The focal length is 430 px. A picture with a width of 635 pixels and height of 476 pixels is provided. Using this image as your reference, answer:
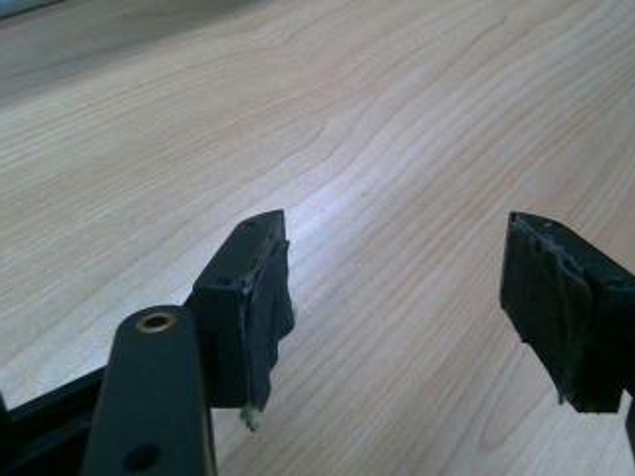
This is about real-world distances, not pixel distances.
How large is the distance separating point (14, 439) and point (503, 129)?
216 mm

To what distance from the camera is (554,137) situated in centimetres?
21.3

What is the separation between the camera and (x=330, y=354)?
5.71 inches

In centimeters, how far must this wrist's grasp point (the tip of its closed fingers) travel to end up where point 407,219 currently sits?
6.7

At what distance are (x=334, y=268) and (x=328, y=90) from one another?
0.09 meters

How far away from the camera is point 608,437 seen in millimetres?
148

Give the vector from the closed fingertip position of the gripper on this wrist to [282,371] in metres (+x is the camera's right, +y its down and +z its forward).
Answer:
(-0.030, 0.041, 0.030)

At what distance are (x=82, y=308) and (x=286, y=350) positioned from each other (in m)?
0.06

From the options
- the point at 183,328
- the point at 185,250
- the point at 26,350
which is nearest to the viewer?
the point at 183,328

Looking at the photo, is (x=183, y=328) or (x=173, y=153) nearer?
(x=183, y=328)

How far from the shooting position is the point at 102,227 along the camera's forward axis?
5.97 inches

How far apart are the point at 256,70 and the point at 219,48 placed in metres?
0.02

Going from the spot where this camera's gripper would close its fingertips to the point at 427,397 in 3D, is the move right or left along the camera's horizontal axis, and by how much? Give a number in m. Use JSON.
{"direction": "right", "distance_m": 0.018}

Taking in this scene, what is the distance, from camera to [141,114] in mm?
175

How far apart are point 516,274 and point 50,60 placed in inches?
7.46

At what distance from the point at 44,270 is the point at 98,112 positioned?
66mm

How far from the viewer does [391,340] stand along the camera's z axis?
0.494ft

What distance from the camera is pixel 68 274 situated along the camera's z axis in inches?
5.61

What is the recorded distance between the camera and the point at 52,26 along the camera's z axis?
186mm

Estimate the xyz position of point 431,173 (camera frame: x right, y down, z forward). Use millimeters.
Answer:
(51, -29, 188)

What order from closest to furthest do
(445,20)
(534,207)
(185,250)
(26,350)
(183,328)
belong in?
(183,328) < (26,350) < (185,250) < (534,207) < (445,20)

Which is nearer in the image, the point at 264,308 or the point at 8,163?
the point at 264,308

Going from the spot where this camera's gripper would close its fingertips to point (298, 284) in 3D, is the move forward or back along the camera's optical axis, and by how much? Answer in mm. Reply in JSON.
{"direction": "forward", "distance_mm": 44}

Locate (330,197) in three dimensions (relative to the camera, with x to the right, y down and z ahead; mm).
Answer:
(6, -16, 173)

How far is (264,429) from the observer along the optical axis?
13.2cm

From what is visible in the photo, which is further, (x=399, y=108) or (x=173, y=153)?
(x=399, y=108)

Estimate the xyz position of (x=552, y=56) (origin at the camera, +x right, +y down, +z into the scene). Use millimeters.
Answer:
(140, -109, 245)
